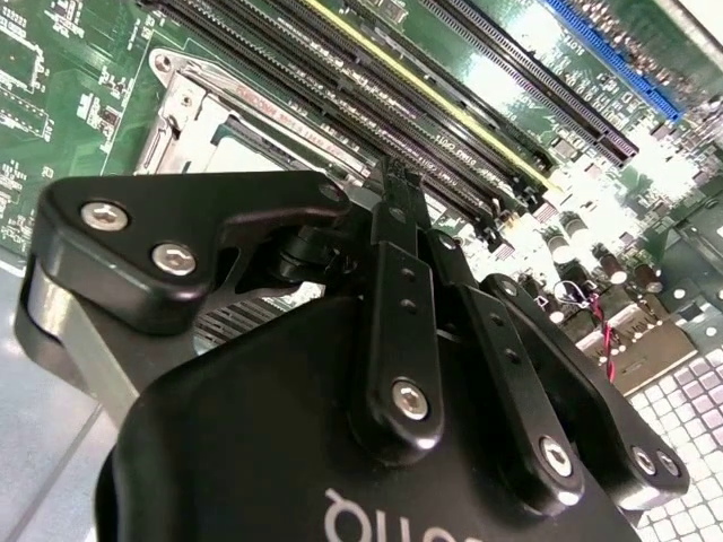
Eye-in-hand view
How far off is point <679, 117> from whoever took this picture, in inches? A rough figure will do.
It's about 6 in away.

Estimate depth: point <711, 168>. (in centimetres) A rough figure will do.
Roughly 16 cm.

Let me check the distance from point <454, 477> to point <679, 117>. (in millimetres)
It's about 143 mm.

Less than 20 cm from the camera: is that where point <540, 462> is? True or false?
true

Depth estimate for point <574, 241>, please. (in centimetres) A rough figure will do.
Estimated at 17 cm.

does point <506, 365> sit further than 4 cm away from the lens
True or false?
true

